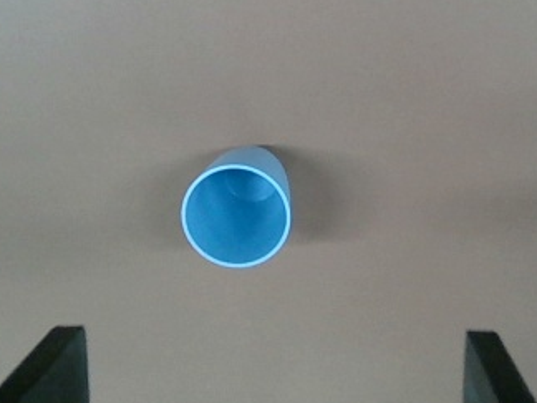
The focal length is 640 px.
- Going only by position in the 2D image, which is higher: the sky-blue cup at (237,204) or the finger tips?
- the sky-blue cup at (237,204)
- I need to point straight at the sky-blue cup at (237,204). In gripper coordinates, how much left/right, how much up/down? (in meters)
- left: 0.059 m / down: 0.063 m
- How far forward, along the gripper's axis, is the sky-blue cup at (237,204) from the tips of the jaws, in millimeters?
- 379 mm
